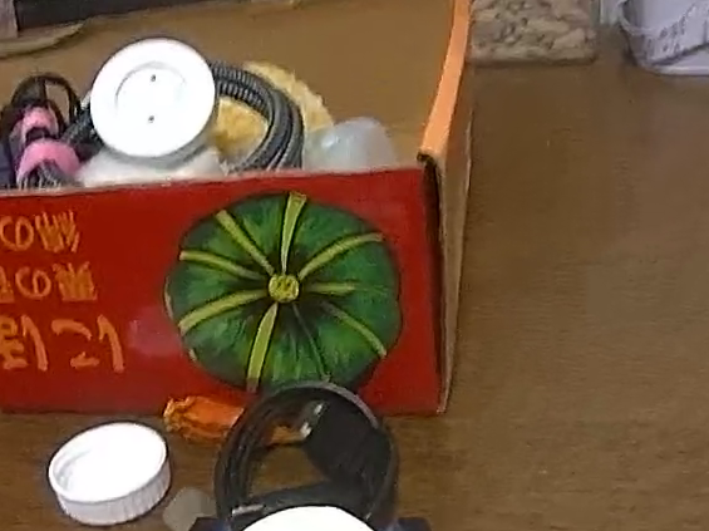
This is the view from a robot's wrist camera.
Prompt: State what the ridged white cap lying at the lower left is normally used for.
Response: Closing a bottle or jar

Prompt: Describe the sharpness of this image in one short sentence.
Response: The image is somewhat soft and grainy, with fine details smeared.

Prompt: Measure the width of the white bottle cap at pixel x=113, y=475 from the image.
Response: roughly 3.1 cm

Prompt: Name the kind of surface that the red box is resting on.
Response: A brown, wood-look tabletop

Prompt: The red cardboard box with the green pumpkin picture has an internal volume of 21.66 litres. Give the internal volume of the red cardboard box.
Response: 21.66 litres

